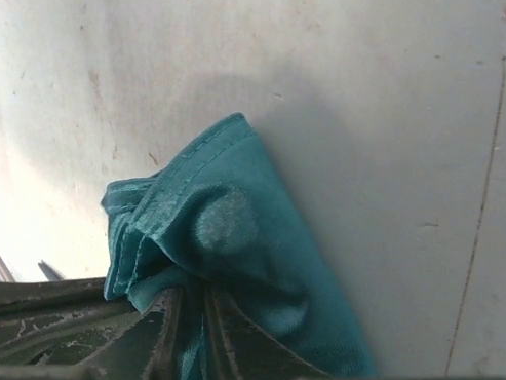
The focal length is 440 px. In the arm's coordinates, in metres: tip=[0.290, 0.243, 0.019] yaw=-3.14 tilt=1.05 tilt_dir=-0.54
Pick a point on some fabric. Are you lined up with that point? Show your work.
Fabric: at (208, 226)
Where the gripper would land if it went straight down: (193, 284)
Offset right in the image ~ 0.022 m
Offset up in the image ~ 0.032 m
Image right, in the arm's axes = (cos(yaw), sin(yaw)) = (cos(-3.14), sin(-3.14)) = (-1.000, -0.002)
Image up, in the arm's axes = (-sin(yaw), cos(yaw)) = (0.002, -1.000)
Move = offset right * image right + offset up * image up = 0.022 * (-1.000, -0.002) + 0.032 * (0.002, -1.000) = (-0.022, -0.032) m
Target = tip + move = (0.290, 0.243) + (-0.022, -0.032) = (0.268, 0.211) m
Distance to move = sqrt((-0.022)**2 + (-0.032)**2) = 0.039 m
Lined up (within 0.02 m)? 0.039 >= 0.02, so no
